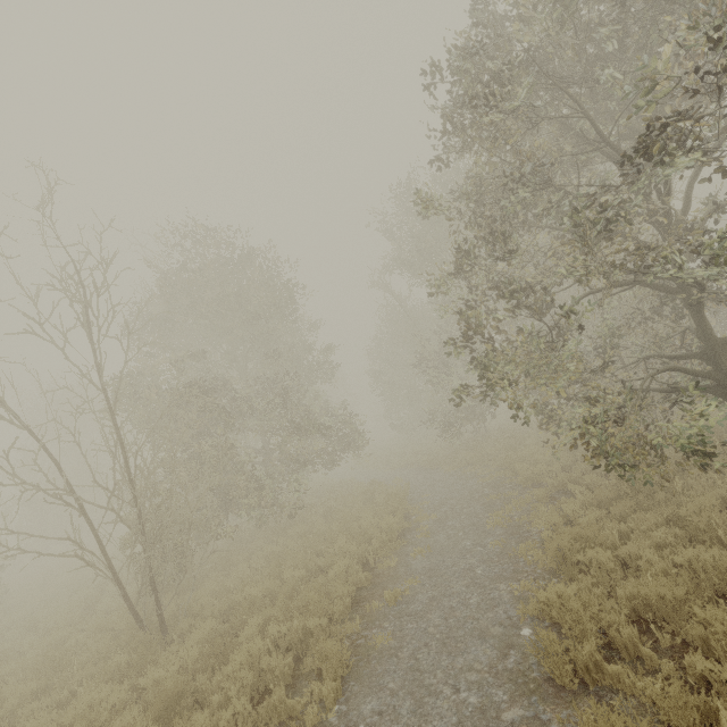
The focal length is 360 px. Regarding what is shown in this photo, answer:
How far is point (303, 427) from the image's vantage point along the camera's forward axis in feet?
48.2

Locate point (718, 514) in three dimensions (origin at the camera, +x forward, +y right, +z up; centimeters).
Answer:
(601, 587, -249)

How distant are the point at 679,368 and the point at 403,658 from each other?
25.5 ft

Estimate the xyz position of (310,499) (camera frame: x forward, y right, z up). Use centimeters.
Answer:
(1819, -264, -679)

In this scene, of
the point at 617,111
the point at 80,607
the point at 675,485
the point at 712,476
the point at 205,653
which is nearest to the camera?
the point at 205,653

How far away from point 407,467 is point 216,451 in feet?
42.2

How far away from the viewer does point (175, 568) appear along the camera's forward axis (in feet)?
36.2

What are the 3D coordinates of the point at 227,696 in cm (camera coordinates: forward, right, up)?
(570, -213, -523)

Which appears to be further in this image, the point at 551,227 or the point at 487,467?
the point at 487,467

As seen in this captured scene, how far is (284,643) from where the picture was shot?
6.75 metres

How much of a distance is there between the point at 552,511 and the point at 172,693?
8305 millimetres

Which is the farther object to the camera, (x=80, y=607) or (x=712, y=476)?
(x=80, y=607)

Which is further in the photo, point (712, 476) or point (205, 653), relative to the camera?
point (712, 476)

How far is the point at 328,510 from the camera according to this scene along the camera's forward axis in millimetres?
14883

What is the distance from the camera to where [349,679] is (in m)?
5.56

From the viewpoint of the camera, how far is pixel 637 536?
6625 mm

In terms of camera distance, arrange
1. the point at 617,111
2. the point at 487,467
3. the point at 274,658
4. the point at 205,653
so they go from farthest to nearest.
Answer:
the point at 487,467 → the point at 617,111 → the point at 205,653 → the point at 274,658

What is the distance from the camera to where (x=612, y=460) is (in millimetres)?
6379

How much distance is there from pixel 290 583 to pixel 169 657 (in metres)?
2.63

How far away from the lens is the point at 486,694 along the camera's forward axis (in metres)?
4.57

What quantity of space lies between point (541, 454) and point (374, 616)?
916cm

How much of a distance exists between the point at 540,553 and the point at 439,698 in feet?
11.9

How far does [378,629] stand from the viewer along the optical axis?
6605mm
